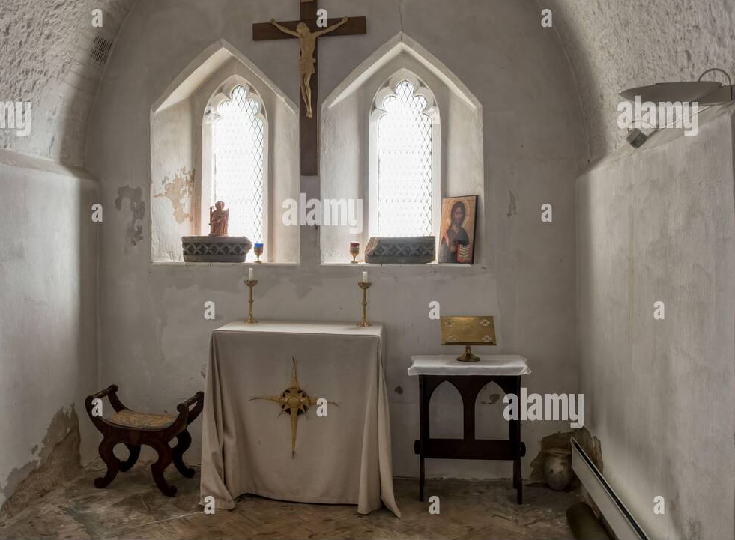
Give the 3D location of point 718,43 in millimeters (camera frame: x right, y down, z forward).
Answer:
(1355, -878, 2698)

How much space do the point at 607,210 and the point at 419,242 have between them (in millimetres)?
1386

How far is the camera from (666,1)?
305 cm

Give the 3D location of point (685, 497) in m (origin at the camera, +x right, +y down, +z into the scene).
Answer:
(1.33, 0.95, 2.97)

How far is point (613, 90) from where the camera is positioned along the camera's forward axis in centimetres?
413

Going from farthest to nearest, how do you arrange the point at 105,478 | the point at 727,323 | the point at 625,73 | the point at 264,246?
1. the point at 264,246
2. the point at 105,478
3. the point at 625,73
4. the point at 727,323

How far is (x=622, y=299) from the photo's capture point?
3893mm

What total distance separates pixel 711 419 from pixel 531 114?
2794mm

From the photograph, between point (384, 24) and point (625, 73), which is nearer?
point (625, 73)

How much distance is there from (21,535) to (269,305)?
2.19 m

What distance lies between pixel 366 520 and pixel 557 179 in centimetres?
268

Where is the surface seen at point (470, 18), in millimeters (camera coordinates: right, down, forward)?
(753, -1841, 4966)

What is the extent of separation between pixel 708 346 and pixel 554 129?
8.34 ft

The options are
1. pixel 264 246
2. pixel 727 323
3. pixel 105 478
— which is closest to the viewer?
pixel 727 323

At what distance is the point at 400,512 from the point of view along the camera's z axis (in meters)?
4.31

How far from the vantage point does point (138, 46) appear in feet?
17.0

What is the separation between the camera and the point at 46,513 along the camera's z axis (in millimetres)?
4219

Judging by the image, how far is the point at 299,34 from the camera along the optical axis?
503 cm

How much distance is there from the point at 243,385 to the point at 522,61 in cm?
302

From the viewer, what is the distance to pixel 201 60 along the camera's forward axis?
514cm

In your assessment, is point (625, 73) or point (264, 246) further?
point (264, 246)

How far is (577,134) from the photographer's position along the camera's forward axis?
4.91 meters
